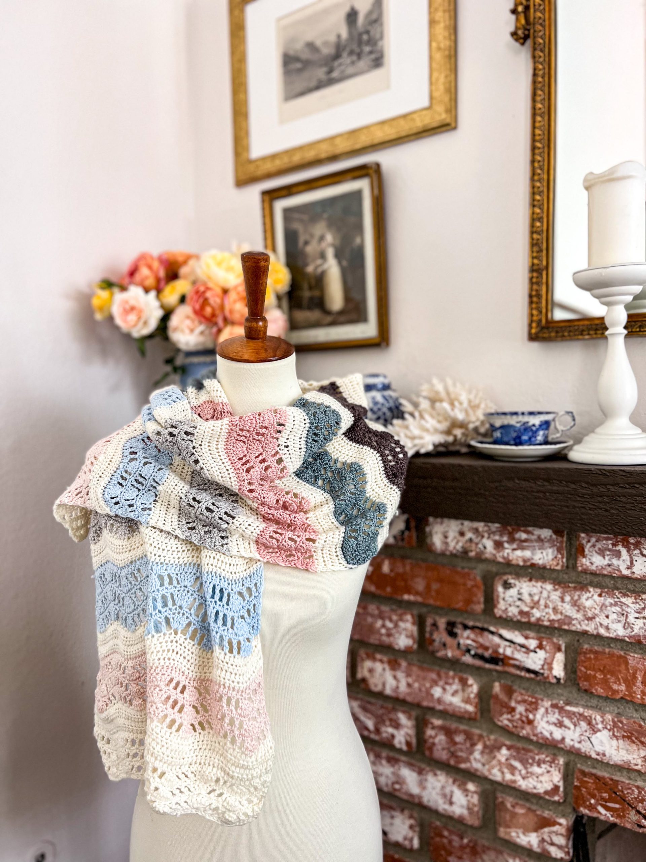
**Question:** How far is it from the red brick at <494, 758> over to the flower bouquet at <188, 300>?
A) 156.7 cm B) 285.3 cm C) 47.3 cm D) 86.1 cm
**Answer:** D

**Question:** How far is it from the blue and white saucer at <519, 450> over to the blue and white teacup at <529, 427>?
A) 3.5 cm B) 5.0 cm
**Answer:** A

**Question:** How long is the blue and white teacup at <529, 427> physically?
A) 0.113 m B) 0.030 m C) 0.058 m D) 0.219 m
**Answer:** A

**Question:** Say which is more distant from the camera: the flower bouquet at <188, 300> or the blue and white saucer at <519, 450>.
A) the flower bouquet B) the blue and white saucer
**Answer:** A

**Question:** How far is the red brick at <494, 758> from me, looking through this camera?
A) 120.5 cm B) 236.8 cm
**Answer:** A

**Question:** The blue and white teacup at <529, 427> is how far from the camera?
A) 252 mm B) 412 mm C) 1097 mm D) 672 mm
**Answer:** C

